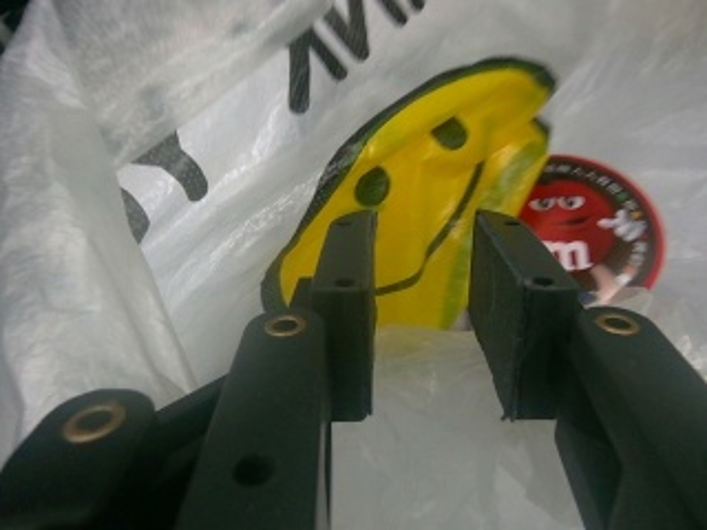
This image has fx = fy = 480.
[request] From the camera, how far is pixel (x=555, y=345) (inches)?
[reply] Approximately 2.8 in.
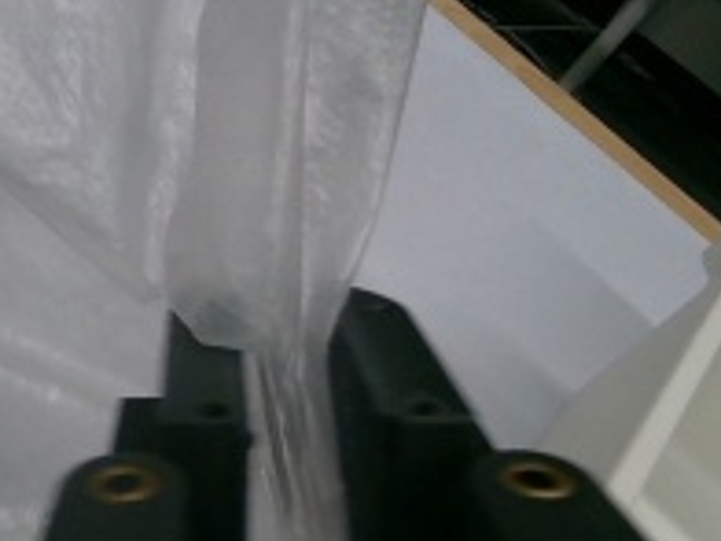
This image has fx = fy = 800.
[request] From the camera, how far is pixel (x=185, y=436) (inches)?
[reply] Approximately 3.0 in.
